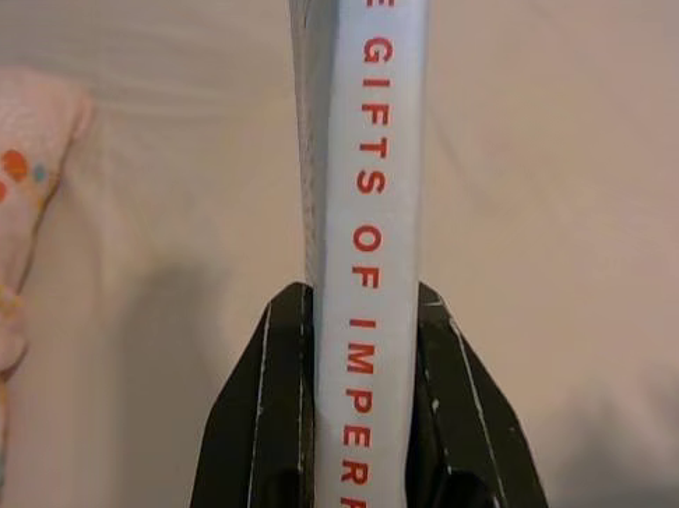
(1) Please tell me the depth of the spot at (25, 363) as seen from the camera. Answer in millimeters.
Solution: The spot at (25, 363) sits about 448 mm away.
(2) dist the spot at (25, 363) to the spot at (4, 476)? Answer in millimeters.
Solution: About 88 mm.
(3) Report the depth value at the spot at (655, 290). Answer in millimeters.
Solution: That's 462 mm.
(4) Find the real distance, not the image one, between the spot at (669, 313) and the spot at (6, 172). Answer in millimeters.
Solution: I'd say 553 mm.
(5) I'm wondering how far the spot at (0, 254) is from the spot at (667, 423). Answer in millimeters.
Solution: Close to 506 mm.
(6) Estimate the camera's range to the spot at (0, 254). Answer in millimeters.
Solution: 439 mm, roughly.
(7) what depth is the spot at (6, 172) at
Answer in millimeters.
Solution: Roughly 476 mm.
